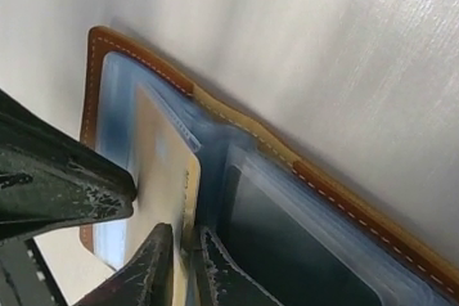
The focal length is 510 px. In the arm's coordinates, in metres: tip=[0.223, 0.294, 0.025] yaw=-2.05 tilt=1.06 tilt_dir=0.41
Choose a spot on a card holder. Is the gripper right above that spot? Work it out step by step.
Card holder: at (333, 260)
Going straight down, the gripper lands at: (223, 221)
Error right in the image ~ 0.048 m
Error up in the image ~ 0.009 m, ignoring height (the point only appears below the landing spot because of the viewpoint)
Image right, in the arm's axes = (cos(yaw), sin(yaw)) = (cos(-2.05), sin(-2.05)) = (-0.461, -0.887)
Image up, in the arm's axes = (-sin(yaw), cos(yaw)) = (0.887, -0.461)
Move = error right * image right + error up * image up = 0.048 * (-0.461, -0.887) + 0.009 * (0.887, -0.461) = (-0.014, -0.047) m
New position = tip + move = (0.223, 0.294) + (-0.014, -0.047) = (0.209, 0.247) m
Length of the move = sqrt((-0.014)**2 + (-0.047)**2) = 0.049 m
Lined up (within 0.02 m)? 0.049 >= 0.02, so no
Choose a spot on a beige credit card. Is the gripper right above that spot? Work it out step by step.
Beige credit card: at (165, 163)
Going straight down, the gripper lands at: (223, 221)
Error right in the image ~ -0.011 m
Error up in the image ~ 0.019 m
Image right, in the arm's axes = (cos(yaw), sin(yaw)) = (cos(-2.05), sin(-2.05)) = (-0.461, -0.887)
Image up, in the arm's axes = (-sin(yaw), cos(yaw)) = (0.887, -0.461)
Move = error right * image right + error up * image up = -0.011 * (-0.461, -0.887) + 0.019 * (0.887, -0.461) = (0.022, 0.001) m
New position = tip + move = (0.223, 0.294) + (0.022, 0.001) = (0.245, 0.295) m
Length of the move = sqrt(0.022**2 + 0.001**2) = 0.022 m
Lined up (within 0.02 m)? 0.022 >= 0.02, so no
